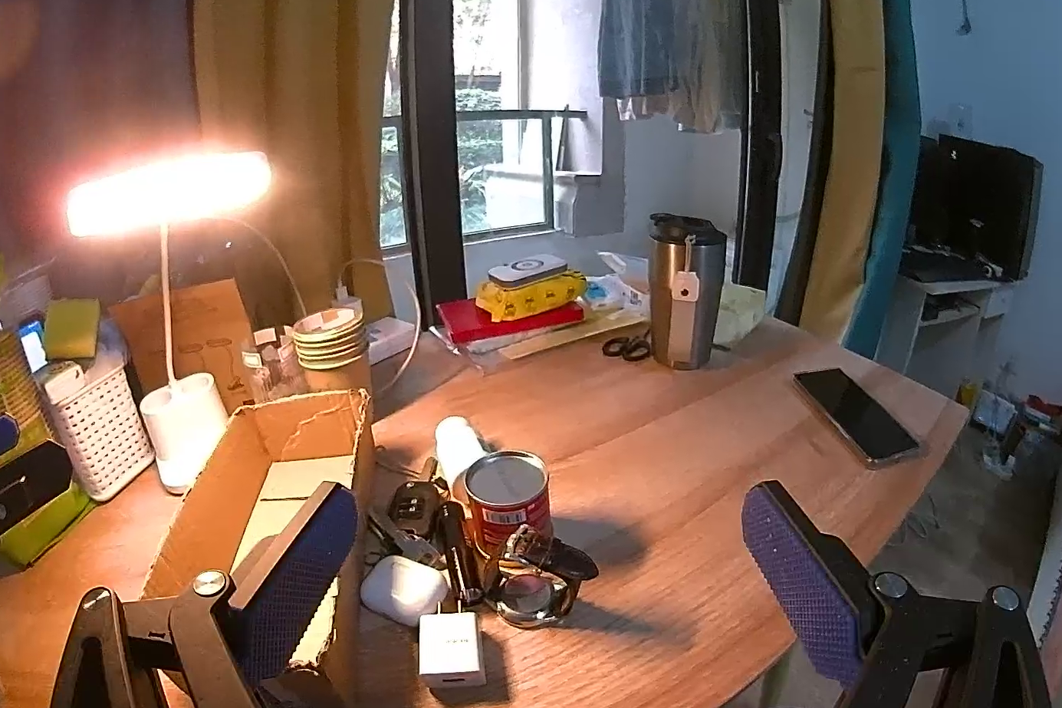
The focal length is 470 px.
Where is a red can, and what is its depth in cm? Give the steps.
Pixel: (507, 482)
Endpoints: (470, 507), (548, 495)
Span in pixels = √((548 - 470)² + (507 - 495)²) = 79 px
True span ≈ 4.9 cm
Depth = focal length · true span / span in pixels = 470 · 4.9 / 79 = 29.2 cm
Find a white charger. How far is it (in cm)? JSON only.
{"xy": [451, 656], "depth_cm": 21.0}
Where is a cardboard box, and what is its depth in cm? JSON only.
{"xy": [302, 427], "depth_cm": 38.1}
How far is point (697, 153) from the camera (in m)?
2.472
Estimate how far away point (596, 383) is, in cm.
52.0
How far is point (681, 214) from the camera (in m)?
2.612
